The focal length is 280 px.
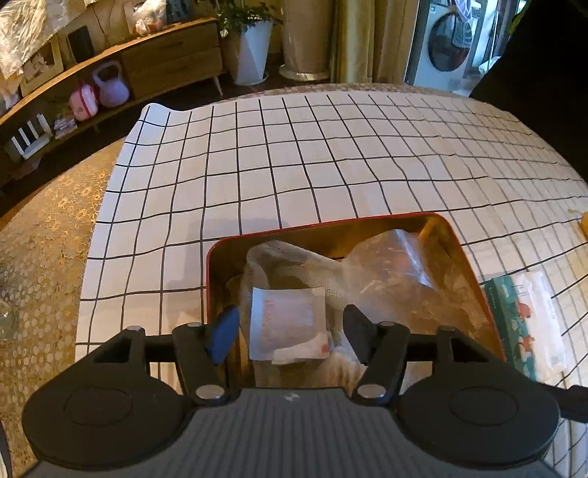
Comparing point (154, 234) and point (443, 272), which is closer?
point (443, 272)

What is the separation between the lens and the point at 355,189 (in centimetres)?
29.1

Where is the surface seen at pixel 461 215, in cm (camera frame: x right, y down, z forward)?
(19.5, -3.4, 27.4)

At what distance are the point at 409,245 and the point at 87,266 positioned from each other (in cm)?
30.6

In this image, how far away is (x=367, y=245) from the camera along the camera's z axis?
185 mm

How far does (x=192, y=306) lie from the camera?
218 millimetres

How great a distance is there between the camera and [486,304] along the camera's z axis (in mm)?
151

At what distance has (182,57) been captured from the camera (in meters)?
1.08

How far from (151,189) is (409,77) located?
1.71 m

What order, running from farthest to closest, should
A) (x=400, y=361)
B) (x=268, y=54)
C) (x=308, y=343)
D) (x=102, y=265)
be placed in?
(x=268, y=54)
(x=102, y=265)
(x=308, y=343)
(x=400, y=361)

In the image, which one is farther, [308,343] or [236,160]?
[236,160]

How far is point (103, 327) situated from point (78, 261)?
10.3 cm

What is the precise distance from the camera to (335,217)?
270 mm

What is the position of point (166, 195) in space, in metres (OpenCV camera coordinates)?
(-0.145, -0.057, 0.292)

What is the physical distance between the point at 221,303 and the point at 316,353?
0.253 feet

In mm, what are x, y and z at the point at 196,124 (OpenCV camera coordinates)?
(-145, -183, 374)

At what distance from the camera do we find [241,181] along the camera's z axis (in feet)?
0.99

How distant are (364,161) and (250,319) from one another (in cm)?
23.9

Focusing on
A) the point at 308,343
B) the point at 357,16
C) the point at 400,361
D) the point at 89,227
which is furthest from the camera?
the point at 357,16

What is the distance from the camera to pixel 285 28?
1.23 meters

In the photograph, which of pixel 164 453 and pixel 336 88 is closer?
pixel 164 453

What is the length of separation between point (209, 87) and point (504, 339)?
67.89 inches

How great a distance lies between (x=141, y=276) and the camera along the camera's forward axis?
233mm
